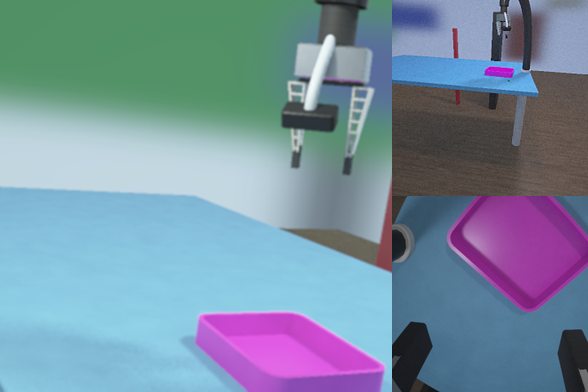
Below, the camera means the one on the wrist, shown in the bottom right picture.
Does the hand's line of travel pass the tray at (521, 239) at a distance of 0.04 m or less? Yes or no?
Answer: yes
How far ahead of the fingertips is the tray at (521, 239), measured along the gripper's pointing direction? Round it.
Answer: approx. 0.28 m
